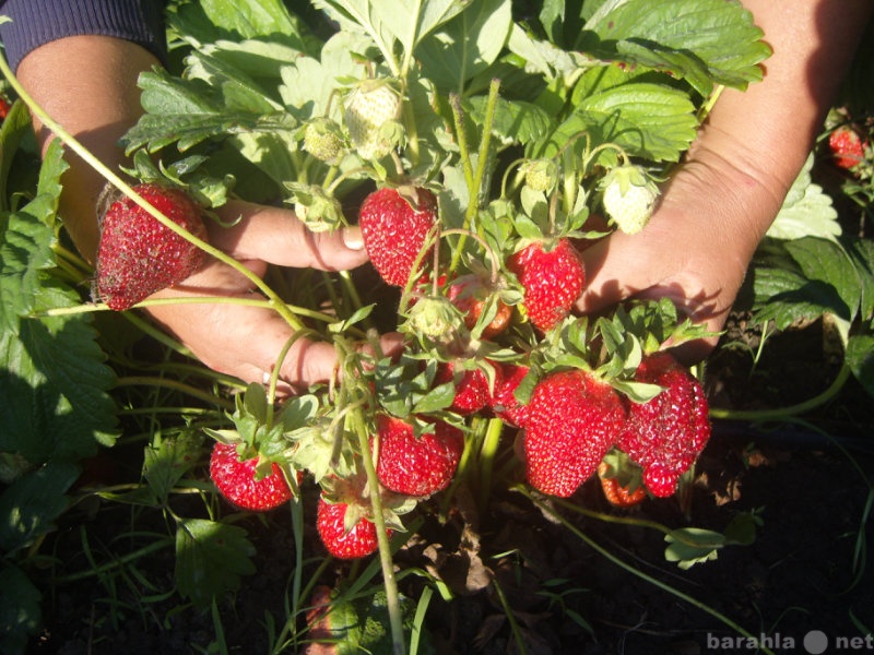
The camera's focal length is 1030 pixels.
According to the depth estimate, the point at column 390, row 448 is 37 cm from the camera.
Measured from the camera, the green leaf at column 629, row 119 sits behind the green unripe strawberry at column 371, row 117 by 7 cm.
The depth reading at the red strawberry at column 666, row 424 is 37 cm.
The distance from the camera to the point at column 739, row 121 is 45 cm.
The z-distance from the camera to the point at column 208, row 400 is 46 cm.
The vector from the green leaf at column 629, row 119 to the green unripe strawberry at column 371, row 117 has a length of 12 cm.
